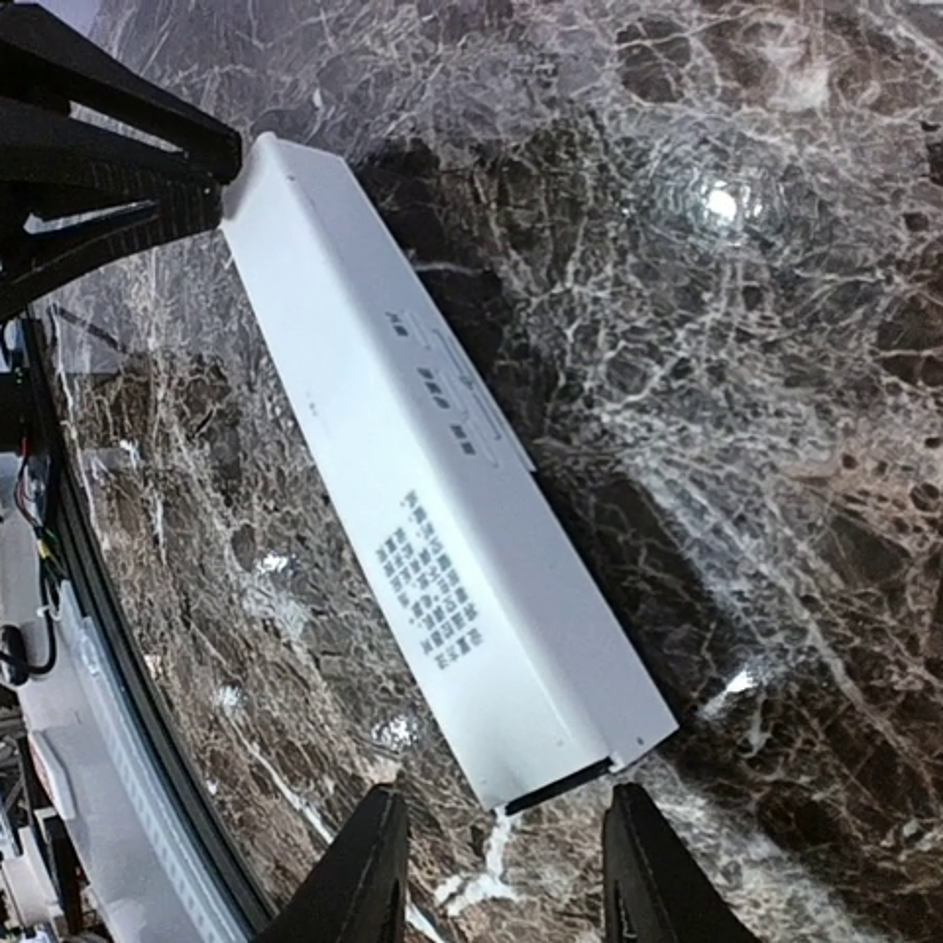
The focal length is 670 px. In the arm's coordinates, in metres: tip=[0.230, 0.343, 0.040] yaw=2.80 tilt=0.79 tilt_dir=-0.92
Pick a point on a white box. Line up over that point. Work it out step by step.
White box: pixel (545, 698)
Going straight down, the gripper lands at: (513, 811)
Gap right in the image ≈ 0.006 m
Gap up in the image ≈ 0.020 m
Image right, in the arm's axes = (cos(yaw), sin(yaw)) = (cos(2.80), sin(2.80)) = (-0.942, 0.335)
Image up, in the arm's axes = (-sin(yaw), cos(yaw)) = (-0.335, -0.942)
Move = gap right × image right + gap up × image up = 0.006 × (-0.942, 0.335) + 0.020 × (-0.335, -0.942) = (-0.012, -0.017) m
Goal = tip + move = (0.230, 0.343) + (-0.012, -0.017) = (0.218, 0.326) m
Length of the move = √((-0.012)² + (-0.017)²) = 0.021 m
Lined up before moving (within 0.02 m)? 0.021 ≥ 0.02, so no
